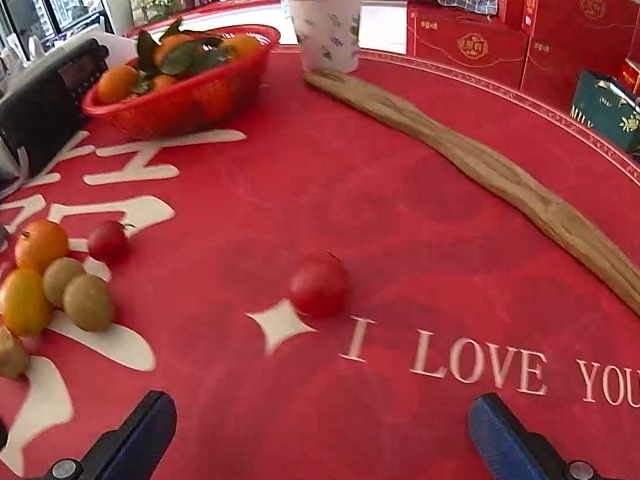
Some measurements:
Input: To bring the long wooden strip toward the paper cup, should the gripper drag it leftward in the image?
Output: yes
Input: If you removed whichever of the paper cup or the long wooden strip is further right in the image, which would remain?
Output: the paper cup
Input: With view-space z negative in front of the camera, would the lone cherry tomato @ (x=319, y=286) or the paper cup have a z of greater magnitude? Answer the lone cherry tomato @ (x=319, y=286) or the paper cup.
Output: the paper cup
